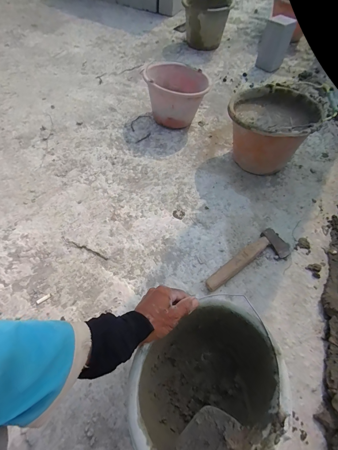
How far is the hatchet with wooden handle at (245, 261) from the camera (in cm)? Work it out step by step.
Opposite edges: (210, 292), (278, 234)
Physical span ≈ 24.0 cm
Span in pixels = √((278 - 210)² + (292 - 234)²) = 89 px
Focal length ≈ 250 px
Depth = focal length · physical span / span in pixels = 250 · 24.0 / 89 = 67.4 cm
